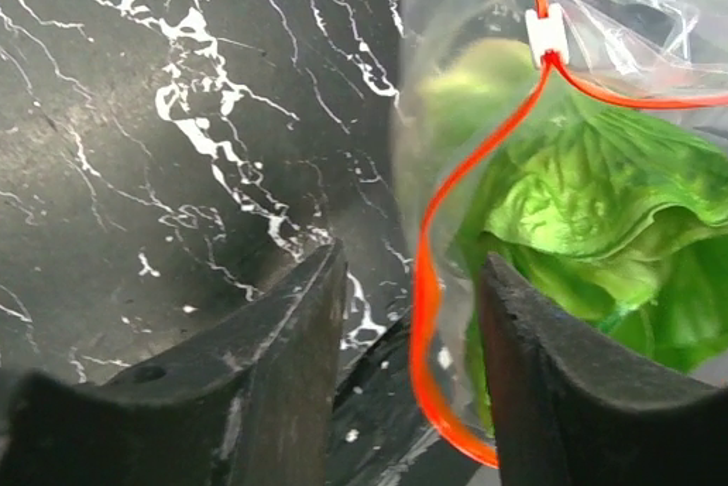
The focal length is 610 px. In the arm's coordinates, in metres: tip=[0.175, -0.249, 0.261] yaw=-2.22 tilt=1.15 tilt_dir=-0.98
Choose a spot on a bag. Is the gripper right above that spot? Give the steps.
Bag: pixel (683, 136)
Going straight down, the gripper lands at: (158, 271)
Gap right in the picture ≈ 0.070 m
Gap up in the picture ≈ 0.034 m
Picture right, in the arm's axes = (cos(yaw), sin(yaw)) = (cos(-2.22), sin(-2.22)) = (-0.605, -0.797)
Picture up, in the arm's axes = (-sin(yaw), cos(yaw)) = (0.797, -0.605)
Move = gap right × picture right + gap up × picture up = 0.070 × (-0.605, -0.797) + 0.034 × (0.797, -0.605) = (-0.015, -0.076) m
Goal = tip + move = (0.175, -0.249) + (-0.015, -0.076) = (0.160, -0.325) m
Length of the move = √((-0.015)² + (-0.076)²) = 0.077 m
Lined up (within 0.02 m)? 0.077 ≥ 0.02, so no
